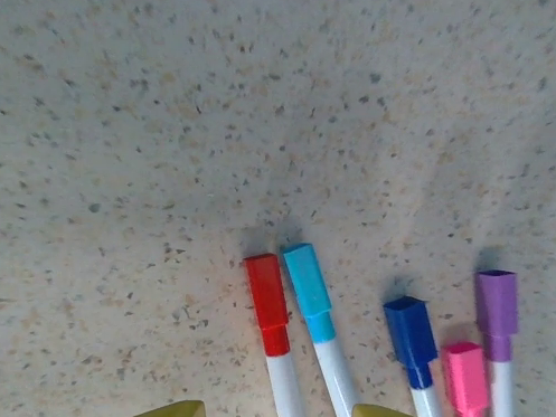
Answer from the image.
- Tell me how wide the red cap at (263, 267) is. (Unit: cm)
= 1.0
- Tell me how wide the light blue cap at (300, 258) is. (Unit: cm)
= 1.0
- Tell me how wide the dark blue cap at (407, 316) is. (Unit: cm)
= 1.4
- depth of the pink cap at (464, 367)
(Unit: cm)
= 16.4
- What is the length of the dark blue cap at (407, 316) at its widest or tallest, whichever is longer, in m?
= 0.035
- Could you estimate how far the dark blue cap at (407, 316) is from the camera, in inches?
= 6.1
